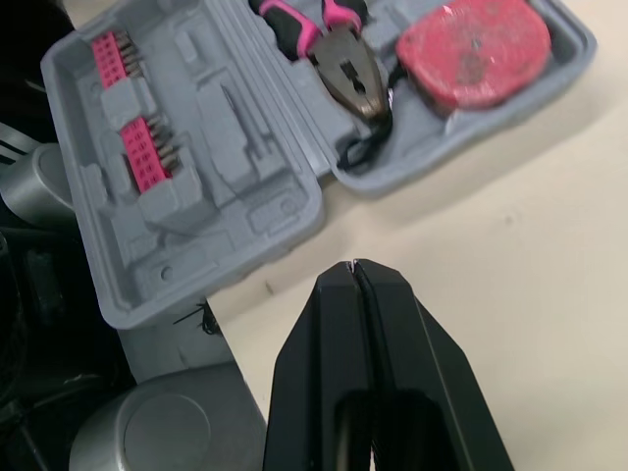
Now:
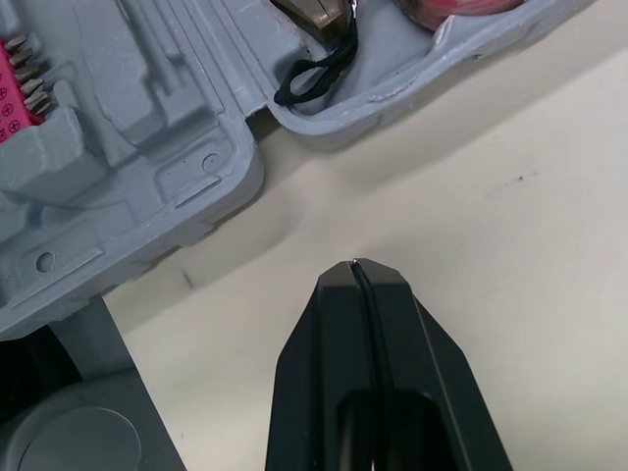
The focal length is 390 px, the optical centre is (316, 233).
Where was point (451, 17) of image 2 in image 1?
[457, 111]
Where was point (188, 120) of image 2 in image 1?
[273, 176]
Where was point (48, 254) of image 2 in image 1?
[169, 268]
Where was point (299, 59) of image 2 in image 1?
[353, 138]
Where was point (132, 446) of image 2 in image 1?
[203, 429]
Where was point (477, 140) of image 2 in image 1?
[477, 194]
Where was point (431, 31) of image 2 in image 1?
[443, 118]
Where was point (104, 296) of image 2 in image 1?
[208, 298]
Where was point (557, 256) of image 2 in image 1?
[532, 276]
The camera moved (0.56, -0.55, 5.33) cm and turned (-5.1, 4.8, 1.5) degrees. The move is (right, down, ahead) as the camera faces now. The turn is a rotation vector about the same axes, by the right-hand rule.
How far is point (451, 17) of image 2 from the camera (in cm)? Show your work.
Same point in image 1: (457, 111)
Lens distortion: small
Without the rotation = (457, 111) rotated by (5.1, -4.8, -1.5) degrees = (421, 72)
Parallax in y = 72 - 17 = 55 px
Pixels from centre = 72 - 233 = -161 px
Depth = (focal length × move down - pixels from centre × move ahead) / parallax = (390 × (-0.55) - (-161) × 5.33) / 55 = (-214.5 - (-858.13)) / 55 = 643.63 / 55 = 11.7 cm
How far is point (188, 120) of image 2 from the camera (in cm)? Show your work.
Same point in image 1: (273, 176)
Lens distortion: small
Without the rotation = (273, 176) rotated by (5.1, -4.8, -1.5) degrees = (236, 141)
Parallax in x = 236 - 188 = 48 px
Pixels from centre = 236 - 316 = -80 px
Depth = (focal length × move right - pixels from centre × move ahead) / parallax = (390 × 0.56 - (-80) × 5.33) / 48 = (218.4 - (-426.4)) / 48 = 644.8 / 48 = 13.4 cm
